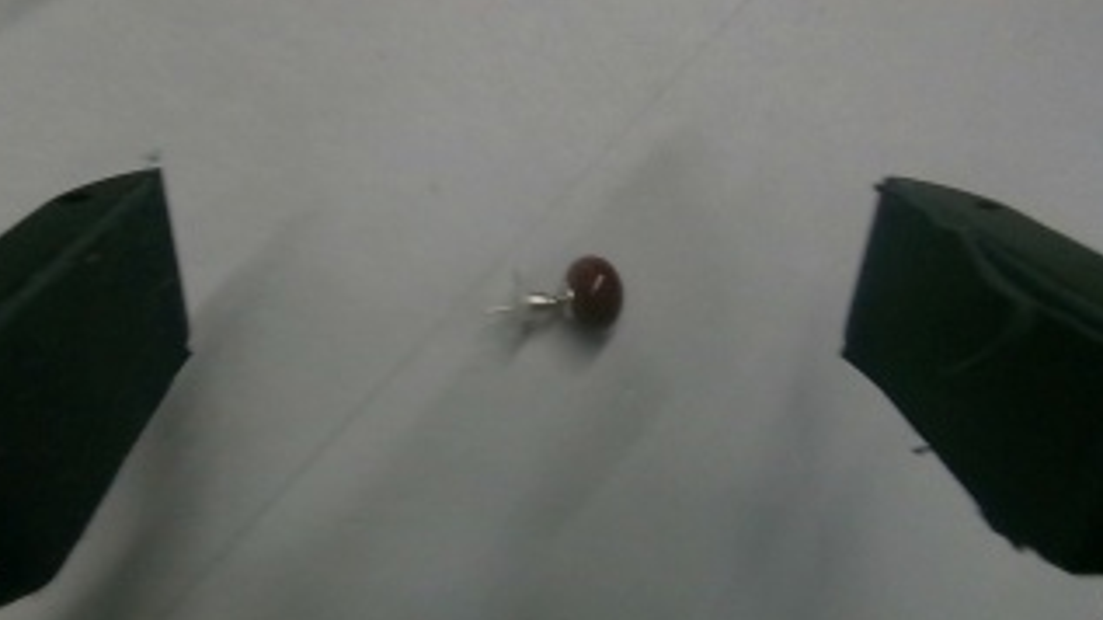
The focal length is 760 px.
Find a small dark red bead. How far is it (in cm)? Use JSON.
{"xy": [593, 276], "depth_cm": 11.5}
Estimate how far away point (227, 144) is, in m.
0.117
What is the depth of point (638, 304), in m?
0.119
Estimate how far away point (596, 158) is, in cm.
12.6
